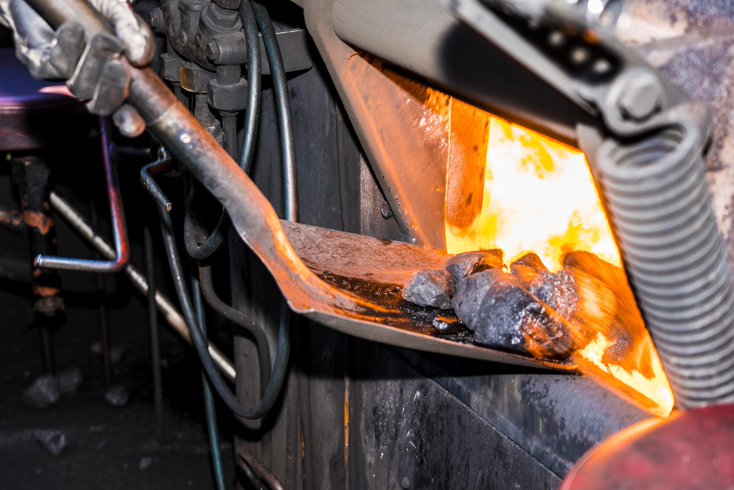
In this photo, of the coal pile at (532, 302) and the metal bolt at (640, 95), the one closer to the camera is the metal bolt.
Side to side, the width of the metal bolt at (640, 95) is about 1.5 in.
